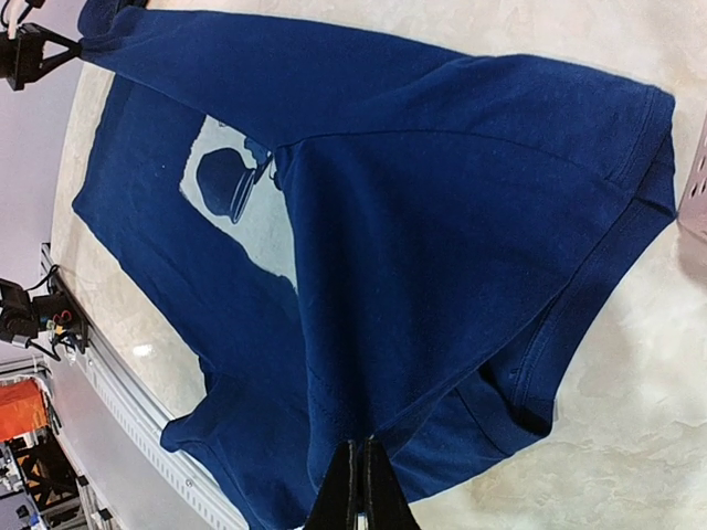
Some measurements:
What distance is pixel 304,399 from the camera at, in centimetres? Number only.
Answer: 27.3
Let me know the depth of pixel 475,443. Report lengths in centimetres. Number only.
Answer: 20.9
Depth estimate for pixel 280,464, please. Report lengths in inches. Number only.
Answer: 11.4
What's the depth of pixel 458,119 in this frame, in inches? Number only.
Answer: 8.1
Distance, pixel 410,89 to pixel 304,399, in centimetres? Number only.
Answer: 23.1
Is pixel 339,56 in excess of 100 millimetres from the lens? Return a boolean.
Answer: True
